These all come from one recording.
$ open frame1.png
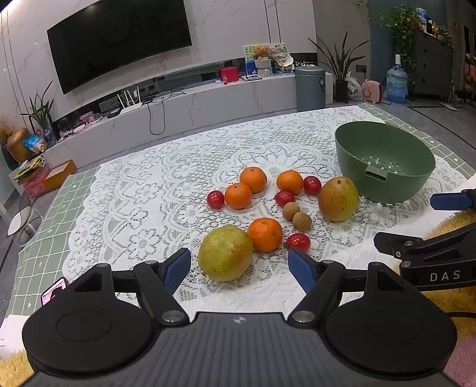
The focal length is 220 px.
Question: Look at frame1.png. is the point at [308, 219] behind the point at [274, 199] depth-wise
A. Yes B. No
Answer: B. No

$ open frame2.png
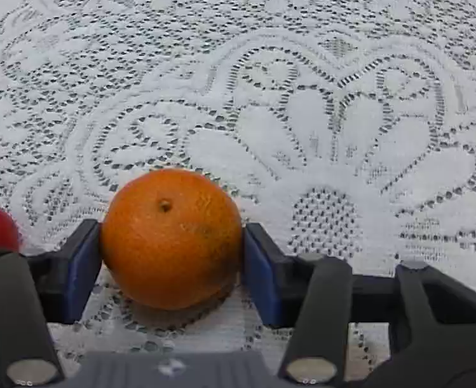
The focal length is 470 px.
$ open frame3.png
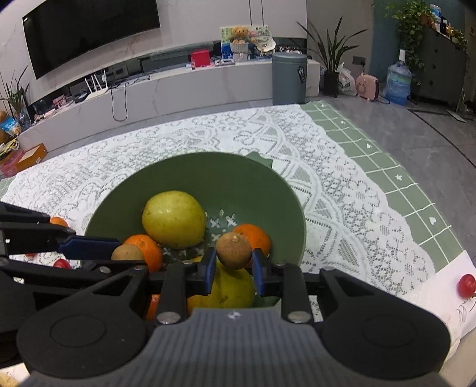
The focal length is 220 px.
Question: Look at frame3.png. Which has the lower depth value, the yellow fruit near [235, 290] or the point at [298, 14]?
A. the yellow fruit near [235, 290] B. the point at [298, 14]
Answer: A. the yellow fruit near [235, 290]

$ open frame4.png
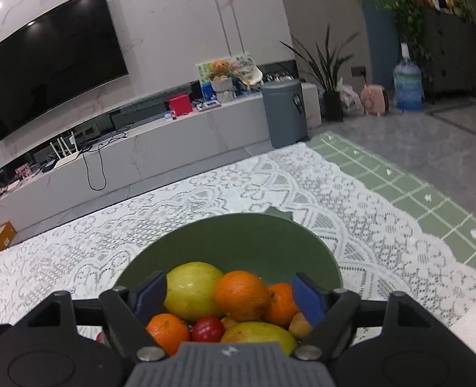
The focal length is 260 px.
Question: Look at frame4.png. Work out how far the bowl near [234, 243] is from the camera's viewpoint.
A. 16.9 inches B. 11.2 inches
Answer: B. 11.2 inches

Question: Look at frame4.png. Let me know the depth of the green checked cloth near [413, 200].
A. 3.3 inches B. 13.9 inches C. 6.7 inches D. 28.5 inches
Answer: B. 13.9 inches

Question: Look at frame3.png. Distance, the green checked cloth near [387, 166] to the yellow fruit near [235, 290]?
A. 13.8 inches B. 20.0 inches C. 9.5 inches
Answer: A. 13.8 inches

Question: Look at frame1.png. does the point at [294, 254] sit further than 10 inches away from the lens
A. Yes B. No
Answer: B. No

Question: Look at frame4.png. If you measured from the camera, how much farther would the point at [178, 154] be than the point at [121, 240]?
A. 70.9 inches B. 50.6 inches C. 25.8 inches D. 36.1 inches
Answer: B. 50.6 inches

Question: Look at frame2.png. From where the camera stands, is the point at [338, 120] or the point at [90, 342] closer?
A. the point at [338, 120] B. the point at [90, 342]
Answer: B. the point at [90, 342]

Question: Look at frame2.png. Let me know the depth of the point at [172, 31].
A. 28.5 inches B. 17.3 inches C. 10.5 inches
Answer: C. 10.5 inches

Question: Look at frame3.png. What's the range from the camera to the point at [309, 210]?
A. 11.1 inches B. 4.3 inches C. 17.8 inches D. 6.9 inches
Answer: A. 11.1 inches

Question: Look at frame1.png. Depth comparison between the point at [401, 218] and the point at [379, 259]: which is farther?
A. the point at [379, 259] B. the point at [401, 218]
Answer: B. the point at [401, 218]

